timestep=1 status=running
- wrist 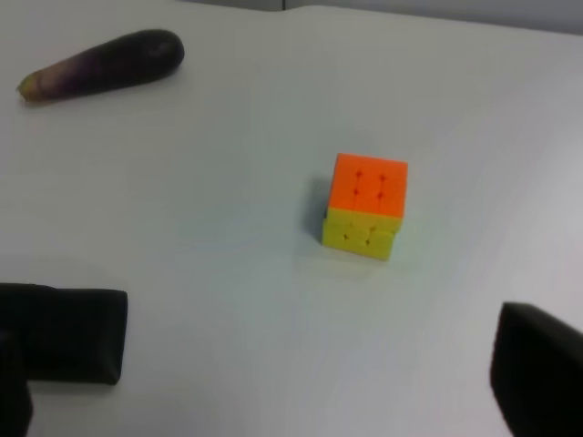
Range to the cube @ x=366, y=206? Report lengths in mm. 385 millimetres
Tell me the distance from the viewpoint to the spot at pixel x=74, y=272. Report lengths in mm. 420 millimetres
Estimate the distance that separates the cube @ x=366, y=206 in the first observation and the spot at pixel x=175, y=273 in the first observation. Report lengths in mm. 151 millimetres
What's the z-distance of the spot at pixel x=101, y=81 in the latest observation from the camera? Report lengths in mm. 510 millimetres
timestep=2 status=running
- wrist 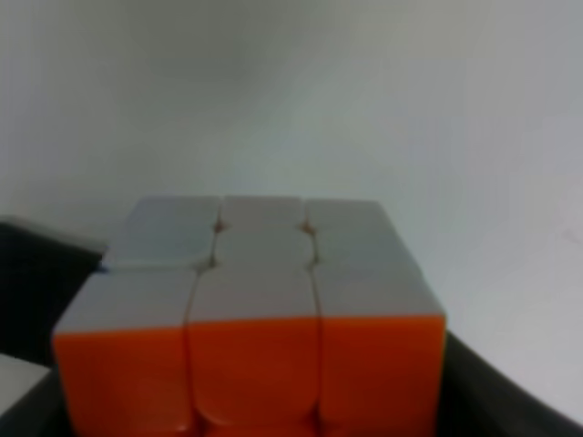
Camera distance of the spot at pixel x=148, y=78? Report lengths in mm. 307 millimetres
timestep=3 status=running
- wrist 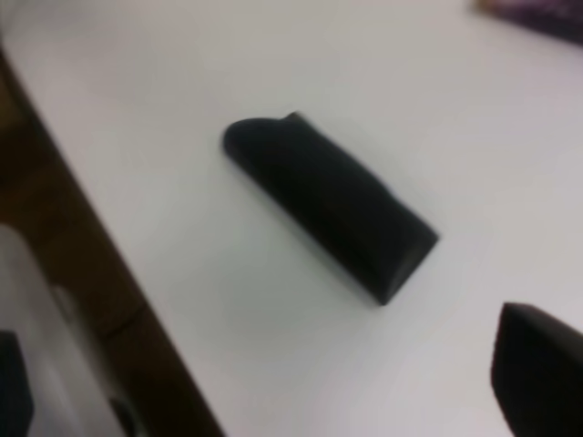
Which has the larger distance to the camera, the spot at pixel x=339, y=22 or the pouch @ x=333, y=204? the spot at pixel x=339, y=22
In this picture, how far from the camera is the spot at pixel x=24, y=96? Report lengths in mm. 462 millimetres
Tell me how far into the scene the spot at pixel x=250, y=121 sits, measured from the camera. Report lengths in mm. 423 millimetres
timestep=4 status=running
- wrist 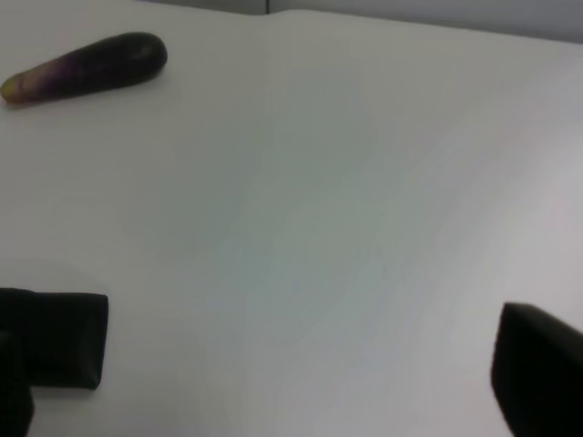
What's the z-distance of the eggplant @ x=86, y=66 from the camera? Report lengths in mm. 500 millimetres
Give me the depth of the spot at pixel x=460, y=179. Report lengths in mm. 472 millimetres
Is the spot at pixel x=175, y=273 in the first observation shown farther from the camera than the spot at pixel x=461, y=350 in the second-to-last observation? yes
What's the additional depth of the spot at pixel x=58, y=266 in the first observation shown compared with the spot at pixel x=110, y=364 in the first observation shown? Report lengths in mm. 66 millimetres
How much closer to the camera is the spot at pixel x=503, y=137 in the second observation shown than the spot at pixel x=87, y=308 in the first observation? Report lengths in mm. 93 millimetres
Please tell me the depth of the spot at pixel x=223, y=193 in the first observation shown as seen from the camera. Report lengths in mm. 460 millimetres
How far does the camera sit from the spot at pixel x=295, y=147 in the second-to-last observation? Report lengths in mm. 404 millimetres
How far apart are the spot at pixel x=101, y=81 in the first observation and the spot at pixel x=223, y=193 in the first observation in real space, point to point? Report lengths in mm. 165 millimetres
